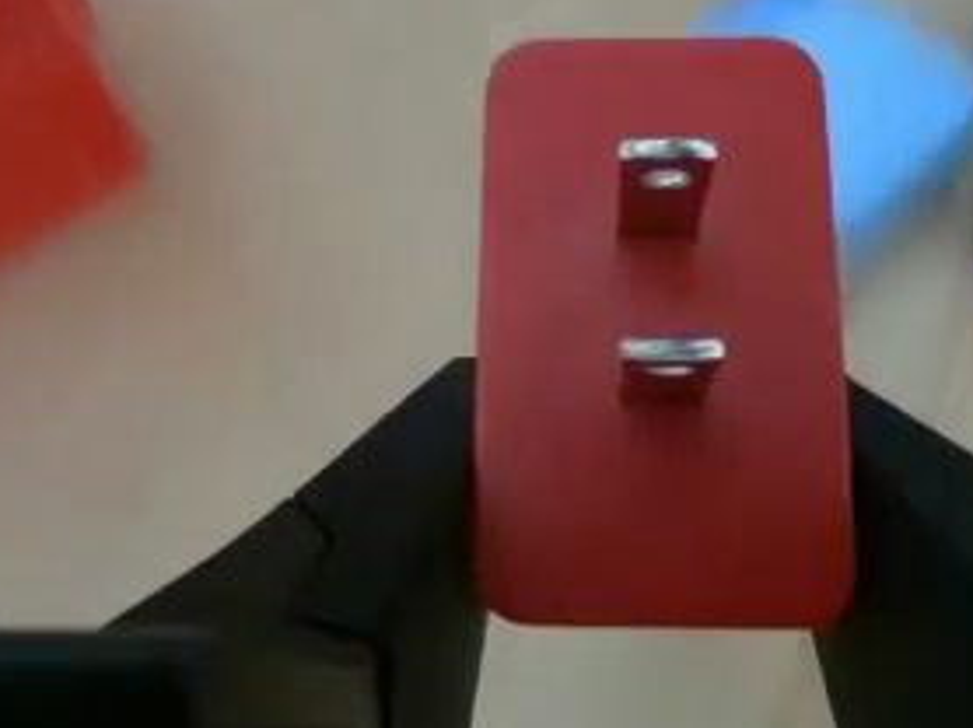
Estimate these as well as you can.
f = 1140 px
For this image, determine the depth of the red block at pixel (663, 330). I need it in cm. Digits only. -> 8
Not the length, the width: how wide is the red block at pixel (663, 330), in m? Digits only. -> 0.03
